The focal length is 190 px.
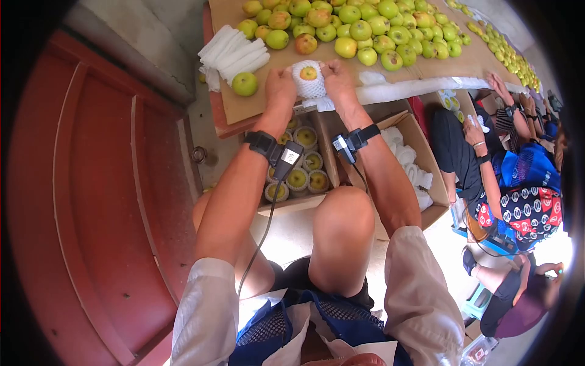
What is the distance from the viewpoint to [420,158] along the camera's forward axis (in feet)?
1.975

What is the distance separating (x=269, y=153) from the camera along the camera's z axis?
0.299 meters

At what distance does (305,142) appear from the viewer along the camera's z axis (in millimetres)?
655

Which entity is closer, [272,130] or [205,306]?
[205,306]

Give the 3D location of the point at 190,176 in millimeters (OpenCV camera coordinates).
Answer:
(-460, -58, 769)

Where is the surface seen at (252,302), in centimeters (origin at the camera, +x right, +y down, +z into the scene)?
(-8.9, 26.3, 37.3)

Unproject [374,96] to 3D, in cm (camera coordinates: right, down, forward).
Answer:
(20.4, -22.7, 38.4)

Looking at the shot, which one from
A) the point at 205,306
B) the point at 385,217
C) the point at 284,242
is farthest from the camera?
the point at 284,242

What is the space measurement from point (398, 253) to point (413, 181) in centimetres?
47.3

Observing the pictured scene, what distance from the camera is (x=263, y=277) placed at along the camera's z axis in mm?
406

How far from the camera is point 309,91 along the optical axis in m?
0.351

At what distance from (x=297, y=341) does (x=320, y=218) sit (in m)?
0.187

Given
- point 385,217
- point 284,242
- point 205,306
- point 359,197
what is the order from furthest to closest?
point 284,242
point 385,217
point 359,197
point 205,306

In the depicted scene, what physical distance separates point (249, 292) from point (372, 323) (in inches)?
10.86

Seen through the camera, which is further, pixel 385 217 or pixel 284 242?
pixel 284 242

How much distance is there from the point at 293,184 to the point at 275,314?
17.55 inches

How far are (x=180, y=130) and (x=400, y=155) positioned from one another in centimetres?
96.9

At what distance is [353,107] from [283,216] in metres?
0.573

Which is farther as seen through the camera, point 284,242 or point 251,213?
point 284,242

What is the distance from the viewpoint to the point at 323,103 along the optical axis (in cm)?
38.7

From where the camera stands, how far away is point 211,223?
24.6cm

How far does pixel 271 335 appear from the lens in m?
0.220

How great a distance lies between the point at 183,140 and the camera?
773 millimetres
